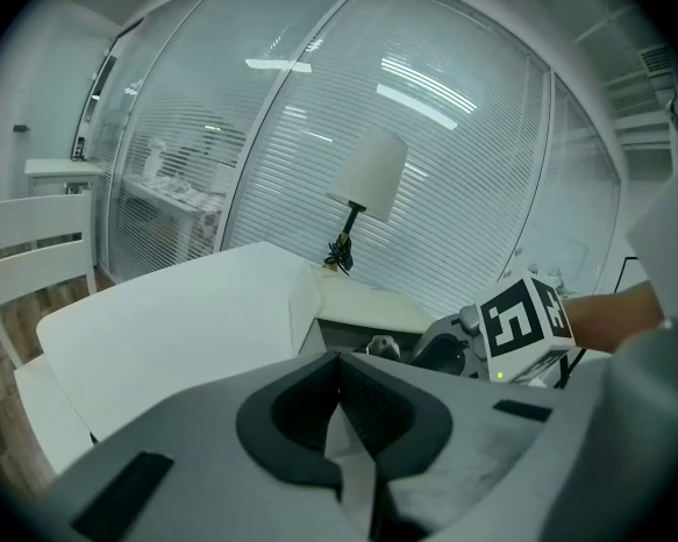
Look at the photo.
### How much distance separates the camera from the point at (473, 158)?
about 48.0 centimetres

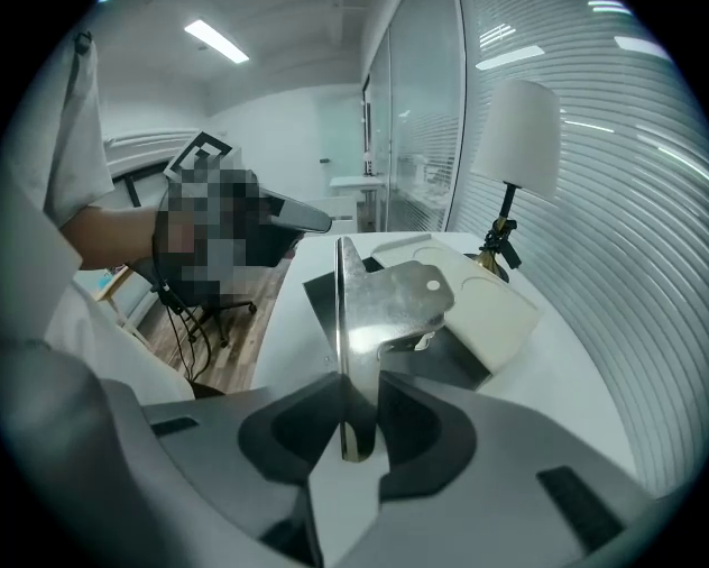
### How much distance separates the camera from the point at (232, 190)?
about 13.2 centimetres

